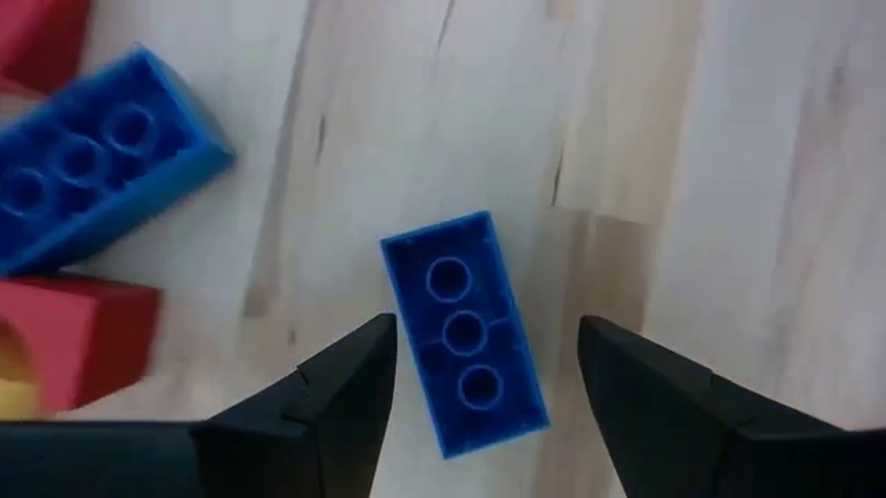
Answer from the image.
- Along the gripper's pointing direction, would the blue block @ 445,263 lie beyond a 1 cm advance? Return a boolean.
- True
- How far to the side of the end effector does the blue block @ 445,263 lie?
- 1 cm left
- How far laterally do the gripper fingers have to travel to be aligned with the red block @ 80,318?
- 10 cm left
